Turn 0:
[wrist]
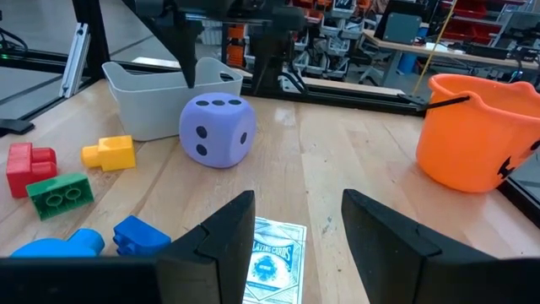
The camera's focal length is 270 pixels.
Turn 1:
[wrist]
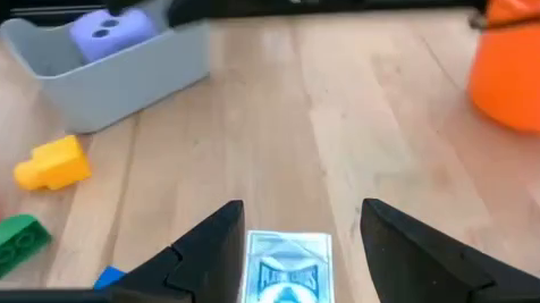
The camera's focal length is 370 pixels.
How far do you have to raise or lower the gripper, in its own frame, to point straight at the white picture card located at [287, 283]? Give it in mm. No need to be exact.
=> Down: 127 mm
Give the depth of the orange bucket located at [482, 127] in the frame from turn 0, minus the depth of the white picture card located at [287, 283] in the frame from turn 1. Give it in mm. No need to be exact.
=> 59 mm
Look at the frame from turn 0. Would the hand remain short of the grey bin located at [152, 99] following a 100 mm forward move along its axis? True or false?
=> True
